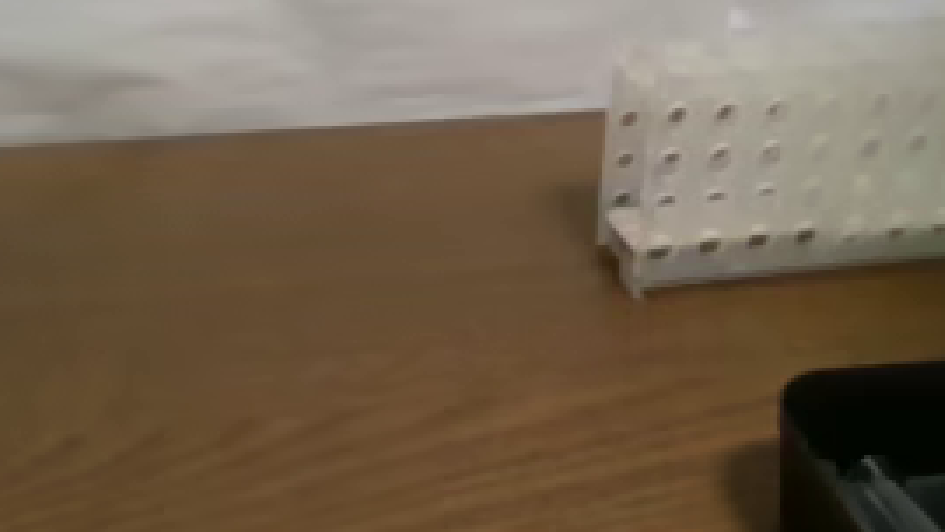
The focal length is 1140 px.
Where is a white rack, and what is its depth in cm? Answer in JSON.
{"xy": [831, 152], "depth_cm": 46.6}
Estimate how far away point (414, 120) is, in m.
0.64
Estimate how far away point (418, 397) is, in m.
0.42
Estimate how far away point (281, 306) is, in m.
0.47
